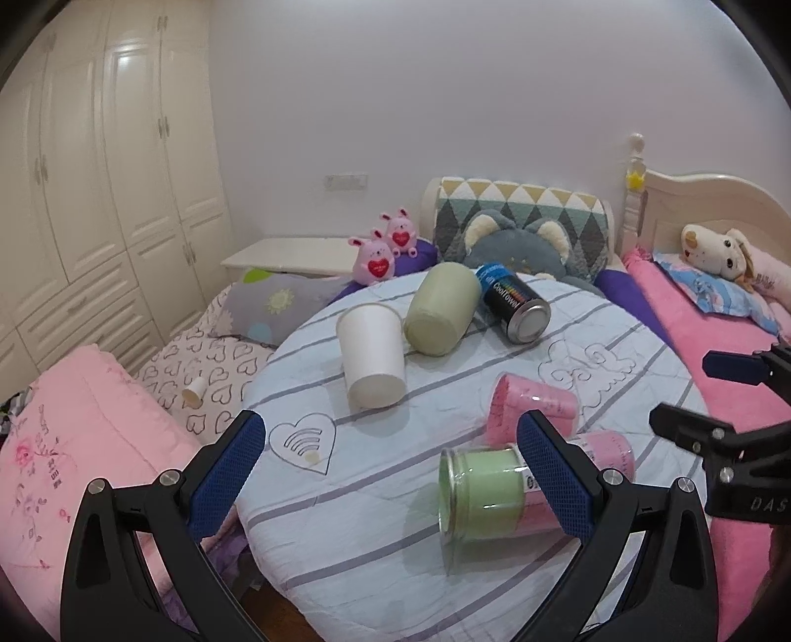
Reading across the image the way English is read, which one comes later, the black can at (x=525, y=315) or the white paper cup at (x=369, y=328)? the black can
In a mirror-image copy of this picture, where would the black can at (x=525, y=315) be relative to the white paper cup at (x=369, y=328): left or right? left
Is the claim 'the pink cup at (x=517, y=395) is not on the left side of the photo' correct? yes
